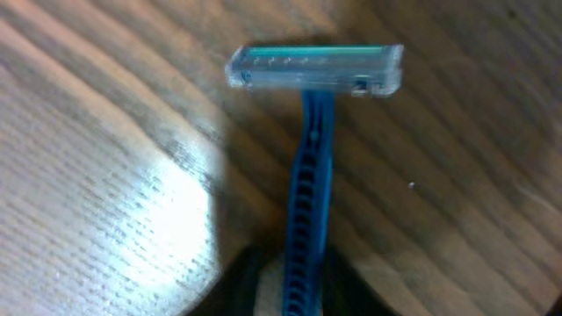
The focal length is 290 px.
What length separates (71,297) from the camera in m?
0.100

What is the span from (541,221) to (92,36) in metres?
0.156

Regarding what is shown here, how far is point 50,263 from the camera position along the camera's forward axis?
0.097 m

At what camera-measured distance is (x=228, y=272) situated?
0.073m

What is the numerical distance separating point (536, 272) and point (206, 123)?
0.417ft

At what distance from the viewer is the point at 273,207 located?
0.094 metres

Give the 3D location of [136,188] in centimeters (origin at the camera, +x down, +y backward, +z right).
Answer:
(1.0, -9.2, -4.7)

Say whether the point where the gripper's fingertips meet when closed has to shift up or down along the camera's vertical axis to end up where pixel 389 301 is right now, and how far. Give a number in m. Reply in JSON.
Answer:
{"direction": "down", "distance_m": 0.018}

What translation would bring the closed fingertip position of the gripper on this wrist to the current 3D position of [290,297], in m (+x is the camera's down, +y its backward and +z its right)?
(0.013, -0.001, 0.003)

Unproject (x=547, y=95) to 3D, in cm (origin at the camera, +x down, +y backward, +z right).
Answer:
(-2.0, -8.8, 8.2)

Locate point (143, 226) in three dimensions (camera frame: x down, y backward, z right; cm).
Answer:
(2.3, -9.5, -4.7)

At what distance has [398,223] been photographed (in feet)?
0.316

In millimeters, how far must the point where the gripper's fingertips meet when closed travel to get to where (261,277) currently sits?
11

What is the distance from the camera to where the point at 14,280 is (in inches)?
3.84

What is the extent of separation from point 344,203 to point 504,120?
5.7 cm

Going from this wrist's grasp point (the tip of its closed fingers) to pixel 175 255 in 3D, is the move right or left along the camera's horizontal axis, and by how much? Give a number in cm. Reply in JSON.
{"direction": "left", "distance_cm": 3.6}

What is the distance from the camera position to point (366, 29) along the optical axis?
0.271 ft

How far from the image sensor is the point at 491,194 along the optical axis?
0.311ft

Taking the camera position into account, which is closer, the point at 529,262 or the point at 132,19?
the point at 132,19

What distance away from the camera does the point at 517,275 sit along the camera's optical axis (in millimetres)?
102

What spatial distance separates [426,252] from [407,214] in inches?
0.65

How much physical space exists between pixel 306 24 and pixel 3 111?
95 millimetres
